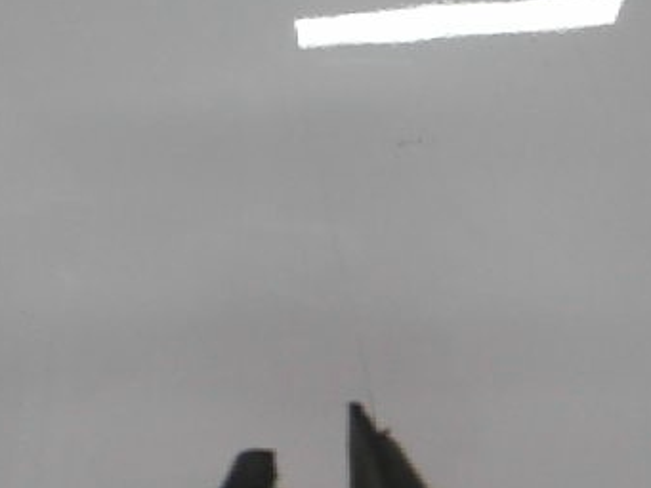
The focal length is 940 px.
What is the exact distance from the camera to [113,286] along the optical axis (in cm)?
34.3

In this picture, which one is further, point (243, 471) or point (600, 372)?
point (600, 372)

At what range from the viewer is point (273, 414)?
346mm

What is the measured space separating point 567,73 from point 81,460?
226 mm

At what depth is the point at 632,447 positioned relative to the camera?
0.343m

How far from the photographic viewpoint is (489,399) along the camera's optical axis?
13.49 inches

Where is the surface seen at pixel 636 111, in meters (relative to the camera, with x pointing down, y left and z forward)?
(-0.045, -0.107, 0.328)

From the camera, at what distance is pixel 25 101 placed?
0.336 metres

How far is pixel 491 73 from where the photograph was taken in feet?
1.075

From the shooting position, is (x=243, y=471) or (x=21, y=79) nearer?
(x=243, y=471)

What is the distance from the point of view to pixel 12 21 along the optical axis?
0.332 metres

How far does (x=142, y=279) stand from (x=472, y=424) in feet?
0.433

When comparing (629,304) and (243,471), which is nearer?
(243,471)

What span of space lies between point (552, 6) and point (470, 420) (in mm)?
149

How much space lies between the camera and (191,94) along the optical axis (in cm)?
33.3

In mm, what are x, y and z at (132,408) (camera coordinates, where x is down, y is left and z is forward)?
(62, 72, 349)

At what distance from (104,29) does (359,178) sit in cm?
10.4

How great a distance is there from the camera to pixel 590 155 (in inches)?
13.00

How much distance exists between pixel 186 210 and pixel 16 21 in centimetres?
8.9

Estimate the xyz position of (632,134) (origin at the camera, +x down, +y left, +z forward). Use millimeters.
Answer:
(-38, -106, 329)

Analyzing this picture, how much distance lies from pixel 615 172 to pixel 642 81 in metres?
0.032
